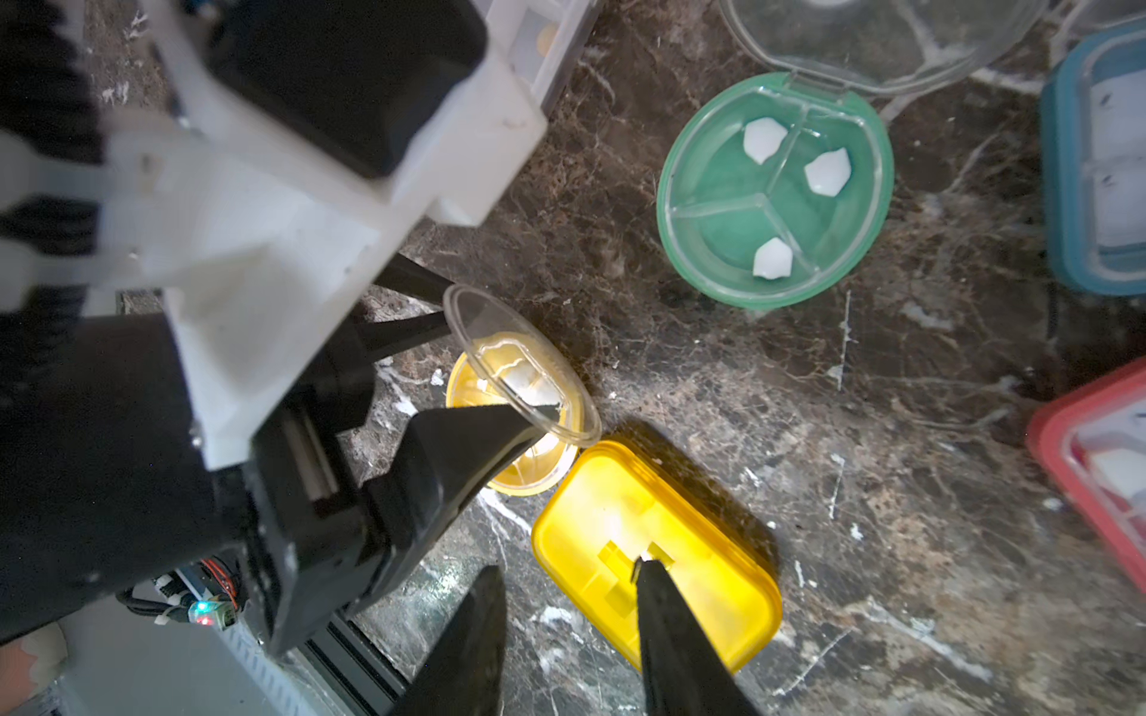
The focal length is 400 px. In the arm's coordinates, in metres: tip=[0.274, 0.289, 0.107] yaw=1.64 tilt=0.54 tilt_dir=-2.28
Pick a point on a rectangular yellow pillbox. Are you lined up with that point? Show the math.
Rectangular yellow pillbox: pixel (700, 527)
Spot straight below the gripper: (651, 463)
Gap right in the image ≈ 0.022 m
Gap up in the image ≈ -0.022 m
Image right, in the arm's axes = (cos(yaw), sin(yaw)) = (cos(1.64), sin(1.64)) = (-0.069, 0.998)
Image up, in the arm's axes = (-sin(yaw), cos(yaw)) = (-0.998, -0.069)
Move = gap right · image right + gap up · image up = 0.022 · (-0.069, 0.998) + (-0.022) · (-0.998, -0.069) = (0.020, 0.023) m
Goal = tip + move = (0.274, 0.289) + (0.020, 0.023) = (0.294, 0.312) m
Length of the move = √(0.020² + 0.023²) = 0.030 m
Lined up (within 0.02 m)? 0.030 ≥ 0.02, so no
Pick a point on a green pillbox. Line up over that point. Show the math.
Green pillbox: pixel (775, 193)
Spot straight below the gripper: (651, 463)
Gap right in the image ≈ 0.043 m
Gap up in the image ≈ 0.101 m
Image right, in the arm's axes = (cos(yaw), sin(yaw)) = (cos(1.64), sin(1.64)) = (-0.069, 0.998)
Image up, in the arm's axes = (-sin(yaw), cos(yaw)) = (-0.998, -0.069)
Move = gap right · image right + gap up · image up = 0.043 · (-0.069, 0.998) + 0.101 · (-0.998, -0.069) = (-0.104, 0.036) m
Goal = tip + move = (0.274, 0.289) + (-0.104, 0.036) = (0.170, 0.325) m
Length of the move = √((-0.104)² + 0.036²) = 0.110 m
Lined up already (within 0.02 m)? 0.110 ≥ 0.02, so no
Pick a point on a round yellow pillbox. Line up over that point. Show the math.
Round yellow pillbox: pixel (527, 478)
Spot straight below the gripper: (651, 463)
Gap right in the image ≈ -0.060 m
Gap up in the image ≈ -0.016 m
Image right, in the arm's axes = (cos(yaw), sin(yaw)) = (cos(1.64), sin(1.64)) = (-0.069, 0.998)
Image up, in the arm's axes = (-sin(yaw), cos(yaw)) = (-0.998, -0.069)
Move = gap right · image right + gap up · image up = -0.060 · (-0.069, 0.998) + (-0.016) · (-0.998, -0.069) = (0.020, -0.059) m
Goal = tip + move = (0.274, 0.289) + (0.020, -0.059) = (0.294, 0.230) m
Length of the move = √(0.020² + (-0.059)²) = 0.062 m
Lined up already (within 0.02 m)? 0.062 ≥ 0.02, so no
